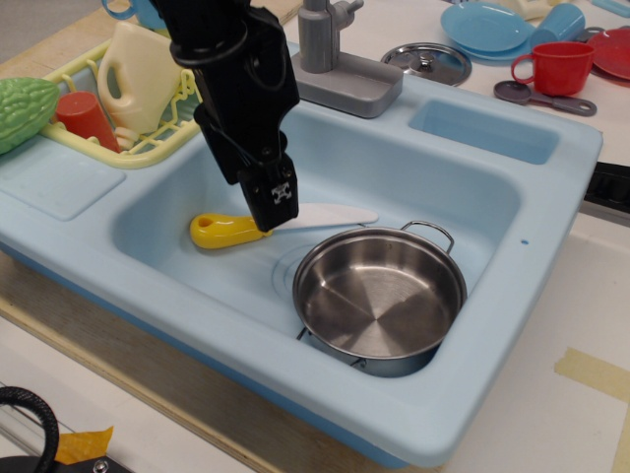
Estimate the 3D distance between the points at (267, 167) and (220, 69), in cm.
5.2
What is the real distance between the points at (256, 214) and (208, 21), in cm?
10.6
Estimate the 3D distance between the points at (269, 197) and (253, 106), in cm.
4.8
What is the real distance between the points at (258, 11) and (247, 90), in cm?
4.0
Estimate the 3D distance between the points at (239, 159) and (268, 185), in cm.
8.1
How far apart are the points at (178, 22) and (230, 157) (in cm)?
11.4
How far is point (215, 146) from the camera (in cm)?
36.9
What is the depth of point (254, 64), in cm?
29.9
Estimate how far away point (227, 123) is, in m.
0.313
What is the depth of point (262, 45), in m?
0.295
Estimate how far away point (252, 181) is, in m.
0.311
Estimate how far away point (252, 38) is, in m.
0.290
